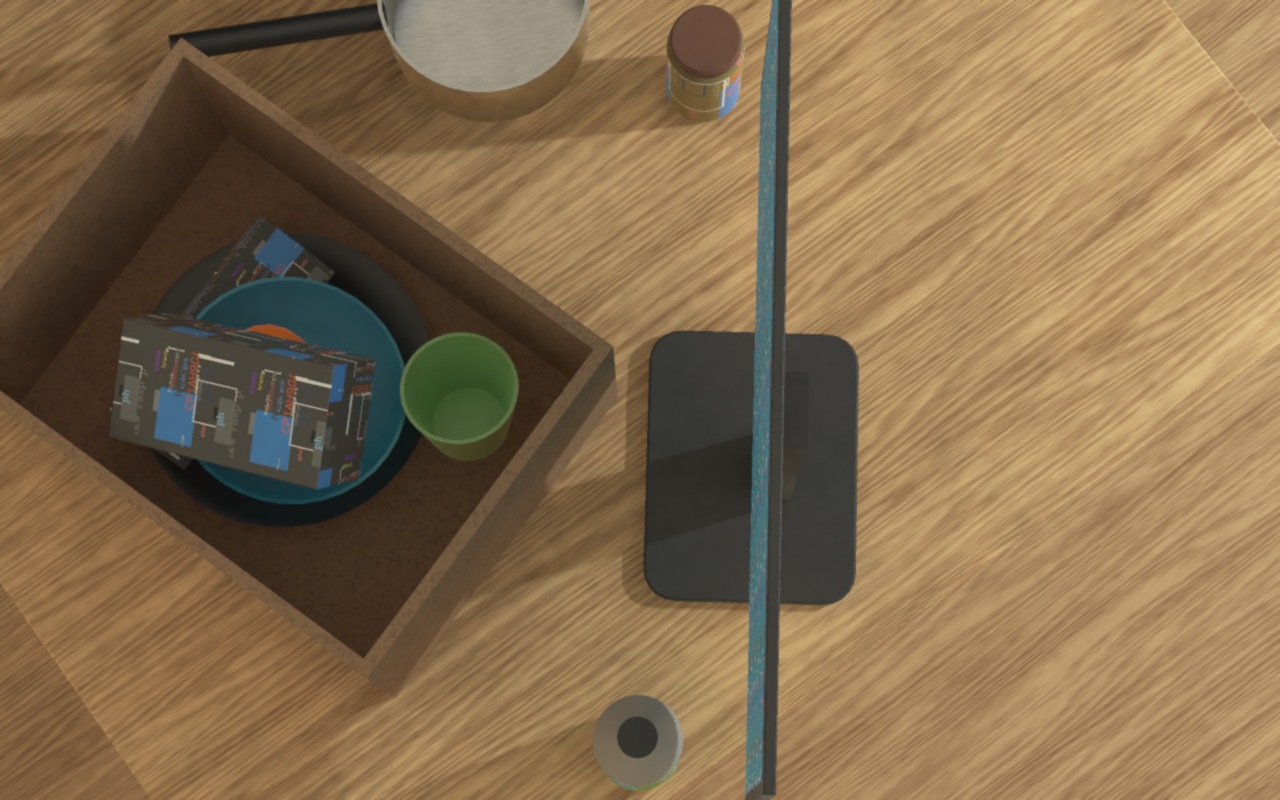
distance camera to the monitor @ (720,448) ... 2.17 m
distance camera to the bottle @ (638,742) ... 1.97 m
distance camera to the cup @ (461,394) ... 2.14 m
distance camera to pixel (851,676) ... 2.83 m
